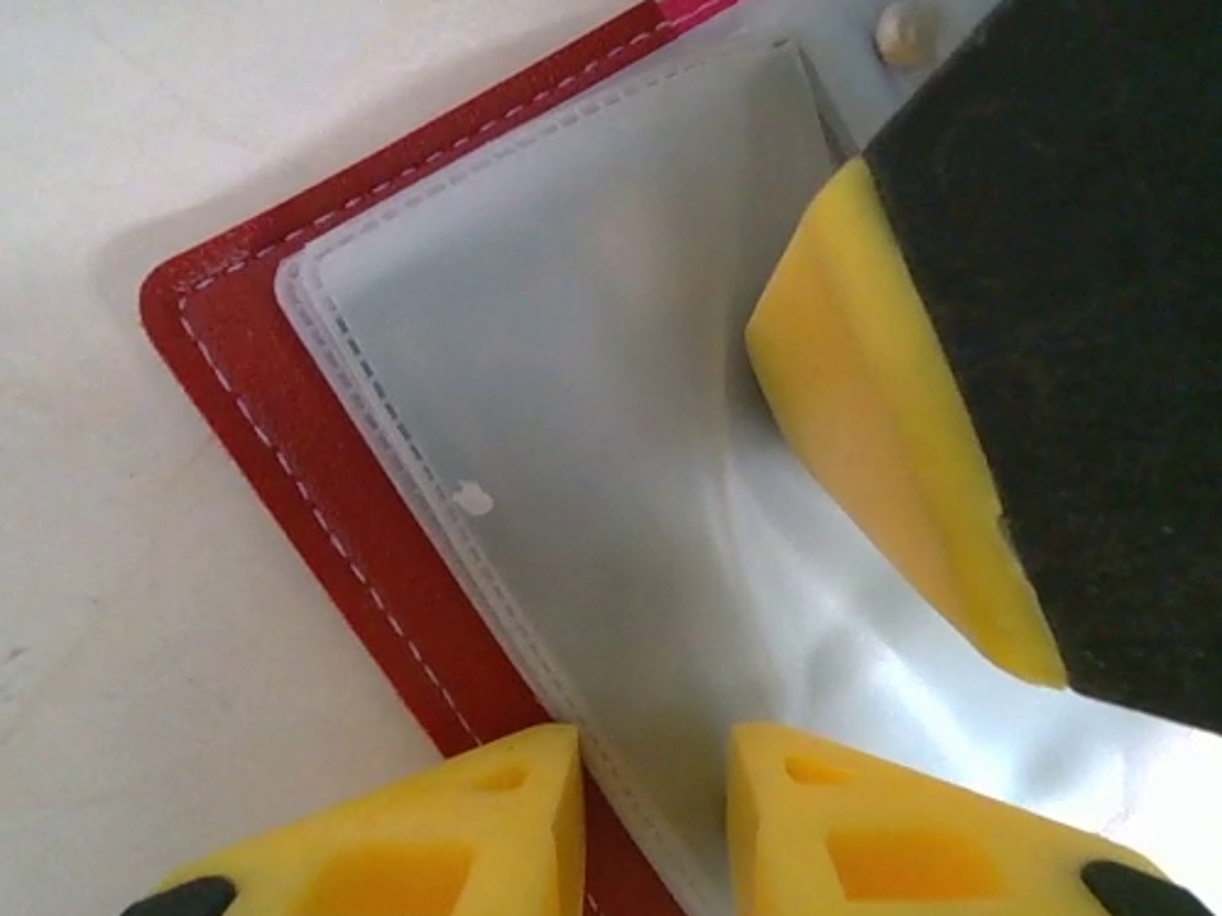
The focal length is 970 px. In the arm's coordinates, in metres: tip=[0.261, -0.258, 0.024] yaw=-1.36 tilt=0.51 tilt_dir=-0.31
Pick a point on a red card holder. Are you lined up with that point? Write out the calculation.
Red card holder: at (216, 326)
Where the gripper would land: (647, 758)
Error right in the picture ≈ -0.040 m
Error up in the picture ≈ 0.043 m
Picture right, in the arm's axes = (cos(yaw), sin(yaw)) = (cos(-1.36), sin(-1.36)) = (0.209, -0.978)
Picture up, in the arm's axes = (-sin(yaw), cos(yaw)) = (0.978, 0.209)
Move = error right × picture right + error up × picture up = -0.040 × (0.209, -0.978) + 0.043 × (0.978, 0.209) = (0.034, 0.048) m
New position = tip + move = (0.261, -0.258) + (0.034, 0.048) = (0.295, -0.210) m
Distance to move = √(0.034² + 0.048²) = 0.059 m
Lined up (within 0.02 m)? 0.059 ≥ 0.02, so no
